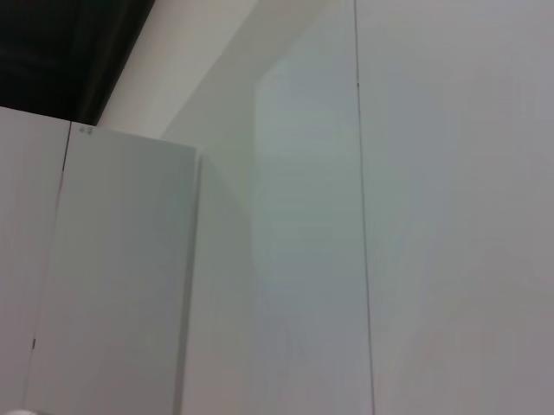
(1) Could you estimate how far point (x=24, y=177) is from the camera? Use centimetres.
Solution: 131.3cm or so.
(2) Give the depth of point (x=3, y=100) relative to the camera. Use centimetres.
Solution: 360.7cm from the camera.
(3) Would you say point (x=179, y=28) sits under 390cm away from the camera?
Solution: yes
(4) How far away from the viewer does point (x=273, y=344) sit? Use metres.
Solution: Maybe 0.924m.
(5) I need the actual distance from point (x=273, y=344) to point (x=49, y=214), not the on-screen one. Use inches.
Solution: Estimated: 28.1in.
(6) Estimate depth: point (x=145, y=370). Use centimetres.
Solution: 128.2cm or so.
